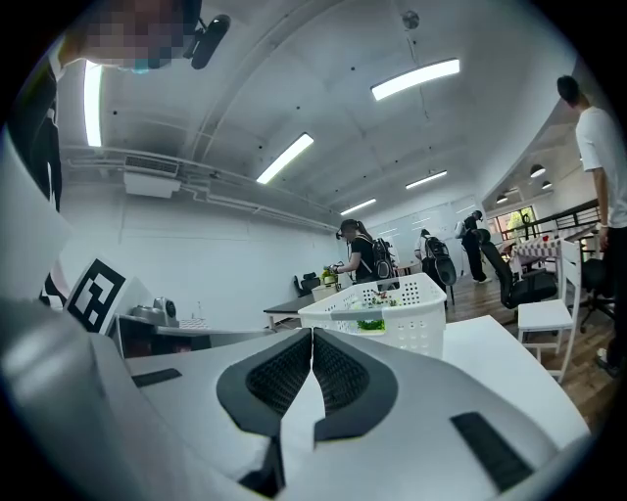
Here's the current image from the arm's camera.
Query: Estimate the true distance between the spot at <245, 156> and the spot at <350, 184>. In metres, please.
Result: About 3.38 m.
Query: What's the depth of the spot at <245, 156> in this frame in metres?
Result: About 2.56 m.
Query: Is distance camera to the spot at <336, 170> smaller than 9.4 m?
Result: Yes.
